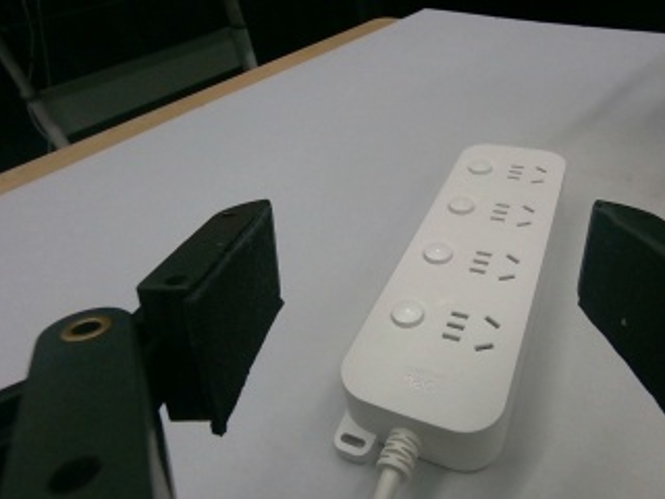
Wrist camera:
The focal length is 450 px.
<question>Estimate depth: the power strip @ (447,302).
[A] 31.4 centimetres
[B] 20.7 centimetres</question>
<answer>B</answer>
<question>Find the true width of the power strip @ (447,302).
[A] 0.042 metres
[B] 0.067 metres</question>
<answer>B</answer>
